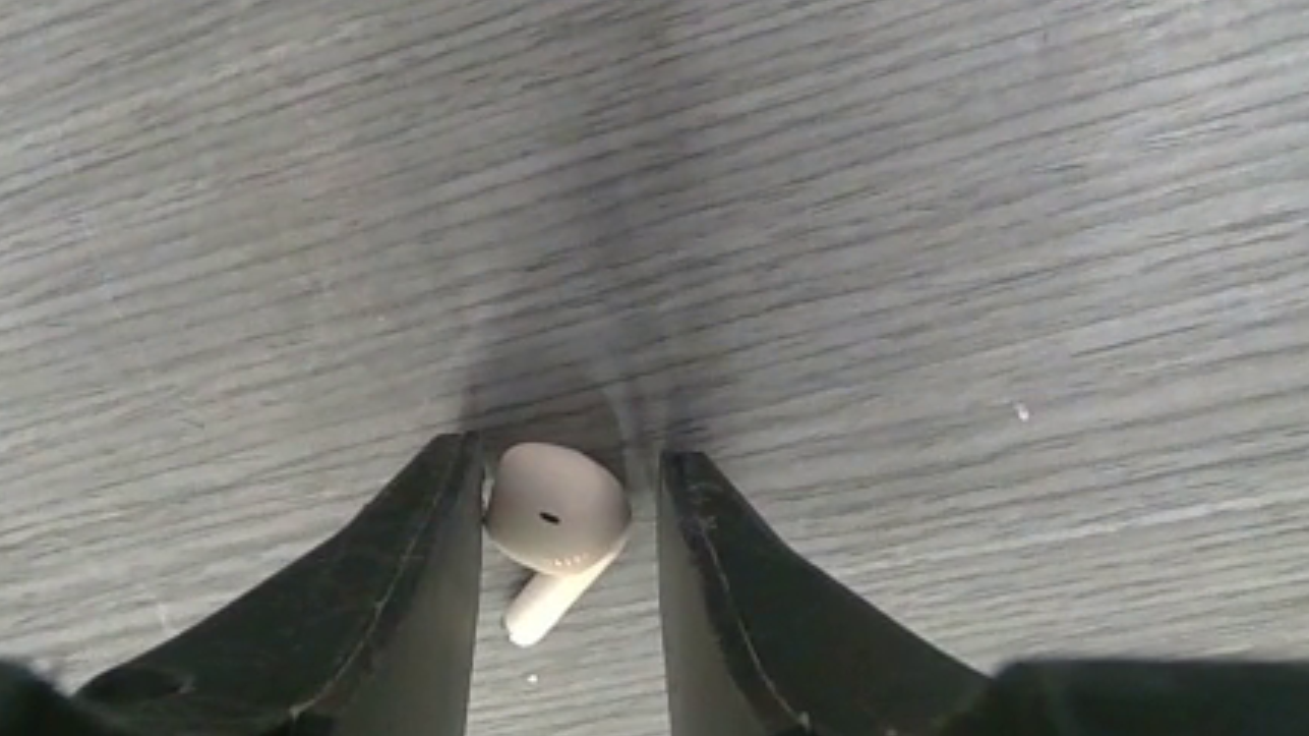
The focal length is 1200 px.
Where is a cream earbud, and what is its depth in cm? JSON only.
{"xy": [559, 511], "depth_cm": 14.8}
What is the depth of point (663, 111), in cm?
13.0
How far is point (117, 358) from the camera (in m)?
0.15
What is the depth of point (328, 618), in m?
0.09
